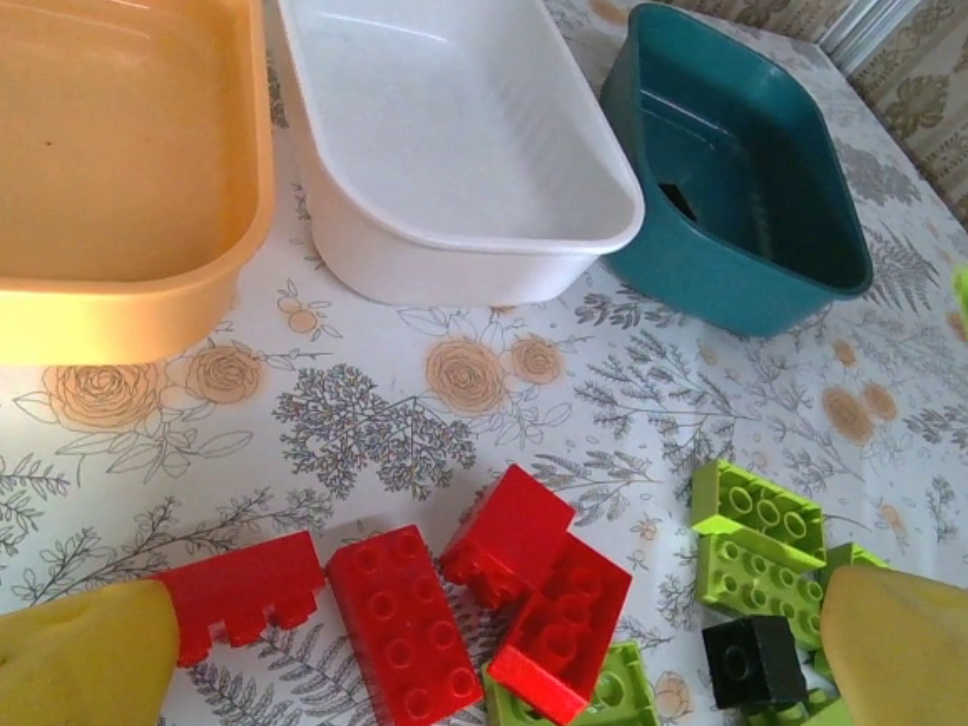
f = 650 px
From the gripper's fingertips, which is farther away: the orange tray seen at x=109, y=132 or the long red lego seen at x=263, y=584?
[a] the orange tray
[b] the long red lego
a
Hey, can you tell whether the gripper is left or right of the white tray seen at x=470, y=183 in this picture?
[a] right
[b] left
a
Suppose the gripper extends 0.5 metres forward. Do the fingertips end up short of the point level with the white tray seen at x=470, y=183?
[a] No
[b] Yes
a
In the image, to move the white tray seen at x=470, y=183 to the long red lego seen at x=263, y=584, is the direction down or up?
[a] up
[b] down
b
